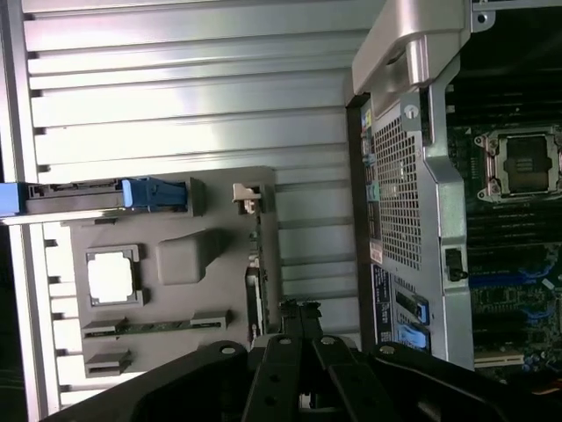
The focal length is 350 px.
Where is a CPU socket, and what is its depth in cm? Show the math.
Location: (522, 158)
Edge pixels: (516, 129), (521, 199)
Size in pixels = sqrt((521 - 516)^2 + (199 - 129)^2) = 70 px
True size: about 7.2 cm
Distance from the camera = focal length * true size / size in pixels = 350 * 7.2 / 70 = 36.0 cm
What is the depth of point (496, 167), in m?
0.348
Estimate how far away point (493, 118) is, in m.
0.349
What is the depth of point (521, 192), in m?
0.350
